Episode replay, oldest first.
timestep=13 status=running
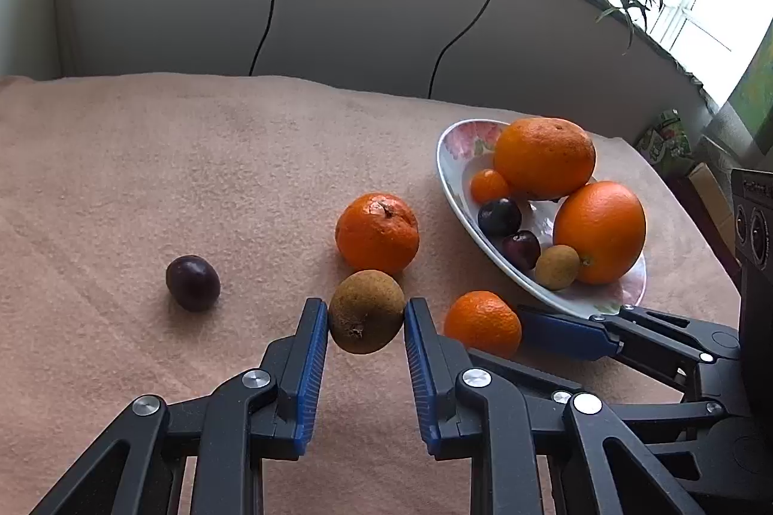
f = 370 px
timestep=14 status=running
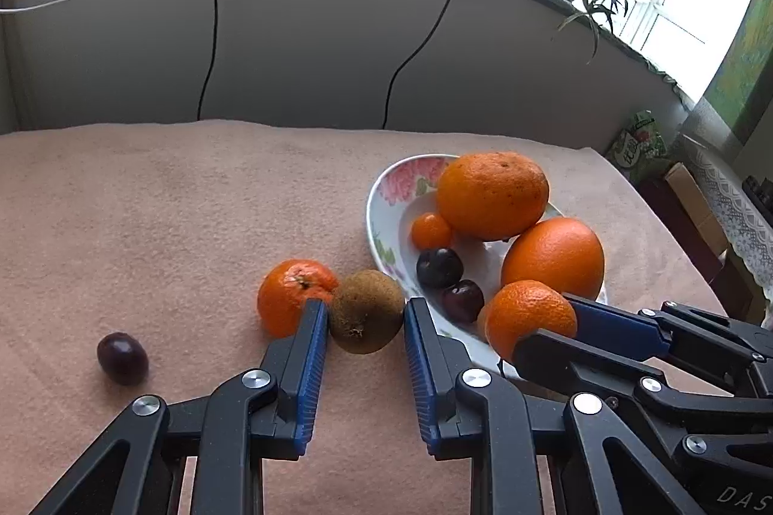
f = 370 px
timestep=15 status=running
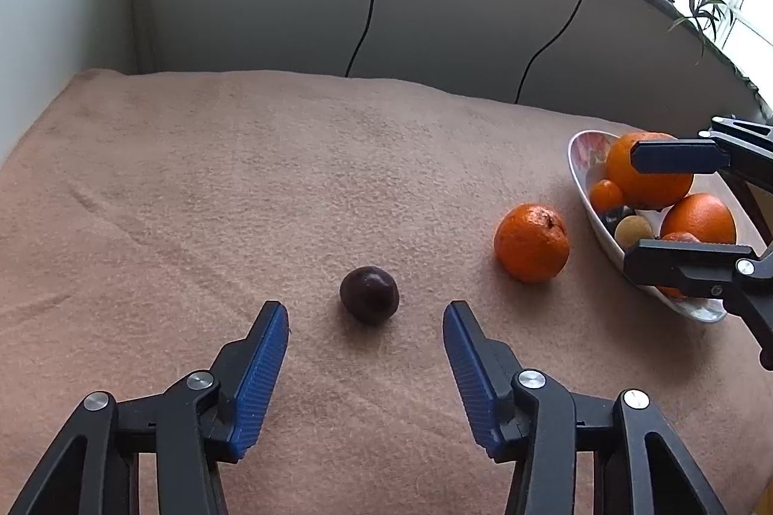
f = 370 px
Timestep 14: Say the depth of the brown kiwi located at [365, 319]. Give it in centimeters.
Roughly 11.6 centimetres.
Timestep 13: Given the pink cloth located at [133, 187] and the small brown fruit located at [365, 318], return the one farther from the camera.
The farther one is the pink cloth.
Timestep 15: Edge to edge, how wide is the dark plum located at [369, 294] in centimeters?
Approximately 2.5 centimetres.
